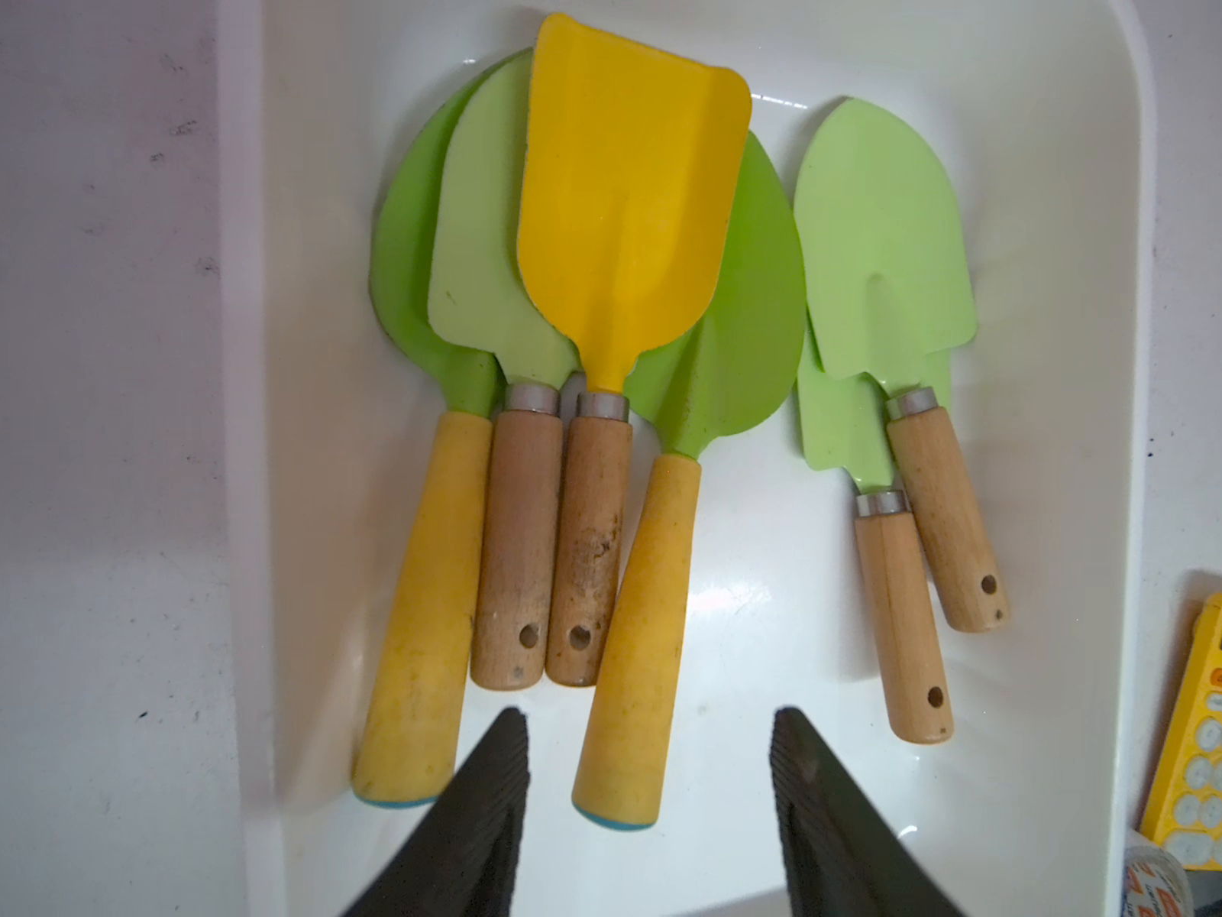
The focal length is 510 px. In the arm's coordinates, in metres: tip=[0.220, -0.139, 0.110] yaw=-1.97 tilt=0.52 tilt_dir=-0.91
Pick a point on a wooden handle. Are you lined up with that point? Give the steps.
Wooden handle: at (892, 568)
Where the gripper would land: (588, 620)
Offset right in the picture ≈ 0.117 m
Offset up in the picture ≈ 0.007 m
Picture right, in the arm's axes = (cos(yaw), sin(yaw)) = (cos(-1.97), sin(-1.97)) = (-0.389, -0.921)
Picture up, in the arm's axes = (-sin(yaw), cos(yaw)) = (0.921, -0.389)
Move = offset right × picture right + offset up × picture up = 0.117 × (-0.389, -0.921) + 0.007 × (0.921, -0.389) = (-0.039, -0.110) m
New position = tip + move = (0.220, -0.139) + (-0.039, -0.110) = (0.181, -0.249) m
Length of the move = √((-0.039)² + (-0.110)²) = 0.117 m
Lined up (within 0.02 m)? 0.117 ≥ 0.02, so no
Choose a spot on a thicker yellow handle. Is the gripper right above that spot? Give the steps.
Thicker yellow handle: at (627, 737)
Where the gripper would land: (588, 620)
Offset right in the picture ≈ 0.007 m
Offset up in the picture ≈ -0.025 m
Picture right, in the arm's axes = (cos(yaw), sin(yaw)) = (cos(-1.97), sin(-1.97)) = (-0.389, -0.921)
Picture up, in the arm's axes = (-sin(yaw), cos(yaw)) = (0.921, -0.389)
Move = offset right × picture right + offset up × picture up = 0.007 × (-0.389, -0.921) + (-0.025) × (0.921, -0.389) = (-0.026, 0.003) m
New position = tip + move = (0.220, -0.139) + (-0.026, 0.003) = (0.194, -0.136) m
Length of the move = √((-0.026)² + 0.003²) = 0.026 m
Lined up (within 0.02 m)? 0.026 ≥ 0.02, so no
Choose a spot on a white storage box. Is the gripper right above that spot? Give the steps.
White storage box: at (1019, 84)
Where the gripper would land: (588, 620)
Offset right in the picture ≈ 0.149 m
Offset up in the picture ≈ 0.169 m
Picture right, in the arm's axes = (cos(yaw), sin(yaw)) = (cos(-1.97), sin(-1.97)) = (-0.389, -0.921)
Picture up, in the arm's axes = (-sin(yaw), cos(yaw)) = (0.921, -0.389)
Move = offset right × picture right + offset up × picture up = 0.149 × (-0.389, -0.921) + 0.169 × (0.921, -0.389) = (0.098, -0.203) m
New position = tip + move = (0.220, -0.139) + (0.098, -0.203) = (0.318, -0.342) m
Length of the move = √(0.098² + (-0.203)²) = 0.225 m
Lined up (within 0.02 m)? 0.225 ≥ 0.02, so no
